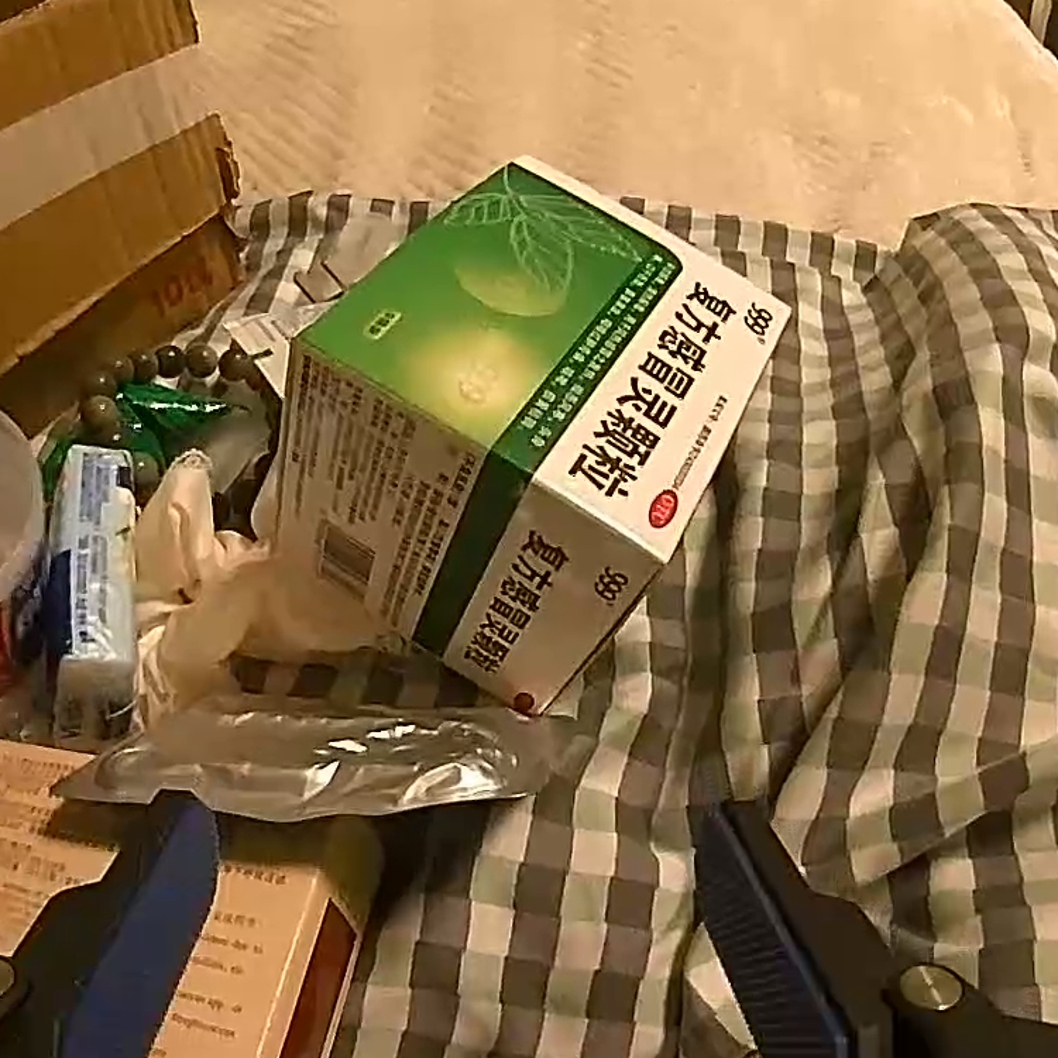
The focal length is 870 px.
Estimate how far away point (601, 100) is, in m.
0.38
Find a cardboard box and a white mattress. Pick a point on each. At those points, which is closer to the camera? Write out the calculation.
Cardboard box: pixel (511, 421), depth ≈ 14.8 cm
White mattress: pixel (730, 71), depth ≈ 39.6 cm
Comparison: 14.8 < 39.6
Closer: cardboard box
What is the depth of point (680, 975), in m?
0.16
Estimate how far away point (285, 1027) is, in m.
0.13
